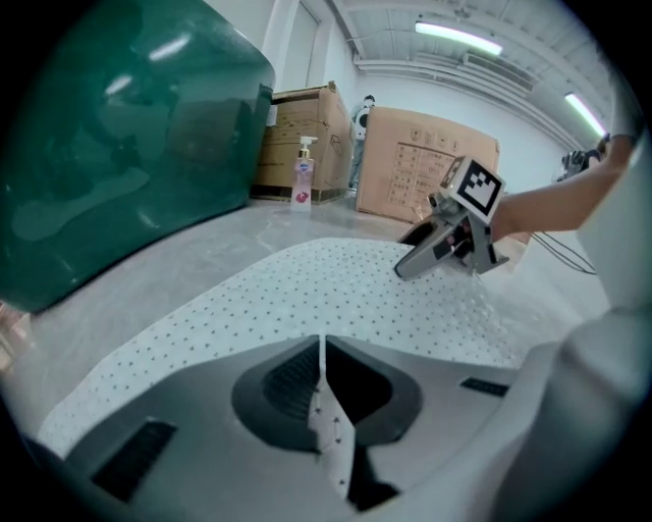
I want to know how far the white dotted bath mat at column 306, row 285 is from the point at column 229, row 291. No need to be exact. Spell it out.
Ninety millimetres
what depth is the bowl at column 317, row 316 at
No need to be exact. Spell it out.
No bowl in view
what is distance of the point at column 203, row 153 to the camera
No need to be exact. Spell it out.
Two hundred sixty-six millimetres
I need the actual distance from the point at column 284, row 122 to the point at column 454, row 337, not the on-screen one. No need to be exact. Spell it out.
Eight hundred fifty-eight millimetres
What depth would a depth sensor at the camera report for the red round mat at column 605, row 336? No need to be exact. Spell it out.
No red round mat in view
